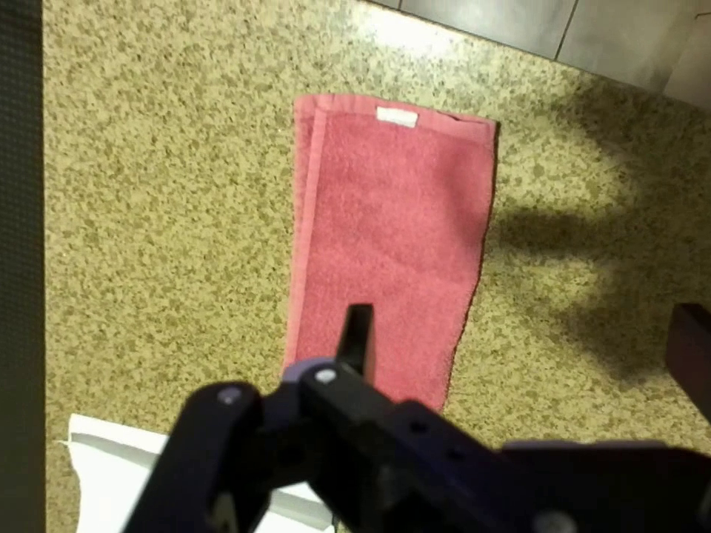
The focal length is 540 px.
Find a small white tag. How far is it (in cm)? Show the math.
Position in the image: (398, 116)
Endpoints: (376, 111), (416, 121)
Span in the image = √((416 - 376)² + (121 - 111)²) = 41 px
Real span ≈ 3.0 cm
Distance = focal length × real span / span in the image = 540 × 3.0 / 41 = 39.5 cm
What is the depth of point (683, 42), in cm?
106.1
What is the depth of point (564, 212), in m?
0.40
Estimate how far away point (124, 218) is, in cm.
45.8
